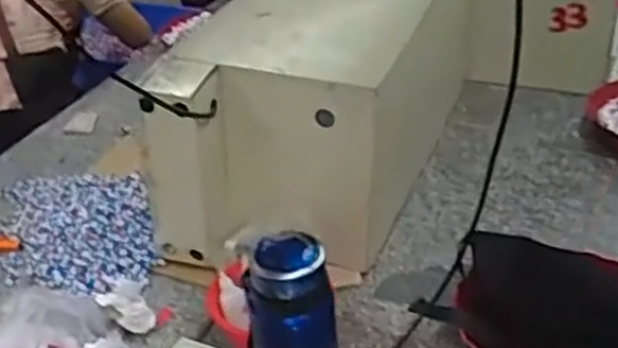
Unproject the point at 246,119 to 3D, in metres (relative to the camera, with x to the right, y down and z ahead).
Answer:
(-0.082, -0.071, 1.009)

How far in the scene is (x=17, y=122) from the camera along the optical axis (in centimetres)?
177.2

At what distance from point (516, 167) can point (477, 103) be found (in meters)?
0.248

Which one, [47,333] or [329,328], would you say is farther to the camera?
[47,333]

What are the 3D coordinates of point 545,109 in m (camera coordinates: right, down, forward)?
(0.415, -0.114, 1.436)

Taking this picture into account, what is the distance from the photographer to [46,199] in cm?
123.6

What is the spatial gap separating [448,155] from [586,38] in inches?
14.25

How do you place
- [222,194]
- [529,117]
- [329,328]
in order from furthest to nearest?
1. [529,117]
2. [222,194]
3. [329,328]

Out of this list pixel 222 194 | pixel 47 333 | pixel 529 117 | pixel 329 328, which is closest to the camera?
pixel 329 328

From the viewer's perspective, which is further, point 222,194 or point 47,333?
point 222,194

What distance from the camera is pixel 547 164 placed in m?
1.302

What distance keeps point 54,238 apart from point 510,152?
29.17 inches

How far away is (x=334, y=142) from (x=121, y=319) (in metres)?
0.358

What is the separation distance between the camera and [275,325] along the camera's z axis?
2.345ft

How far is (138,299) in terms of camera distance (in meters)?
1.035

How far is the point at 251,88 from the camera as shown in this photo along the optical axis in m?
0.990

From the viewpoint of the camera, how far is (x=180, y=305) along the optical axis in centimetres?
105.9

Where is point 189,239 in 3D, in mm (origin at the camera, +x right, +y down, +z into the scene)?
(-168, 91, 1087)

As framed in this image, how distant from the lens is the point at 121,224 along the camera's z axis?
3.721 feet

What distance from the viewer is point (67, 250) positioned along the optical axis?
111.2 centimetres

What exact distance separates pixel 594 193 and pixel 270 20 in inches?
21.62

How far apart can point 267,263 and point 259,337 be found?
0.253 feet

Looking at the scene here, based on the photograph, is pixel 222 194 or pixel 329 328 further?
pixel 222 194
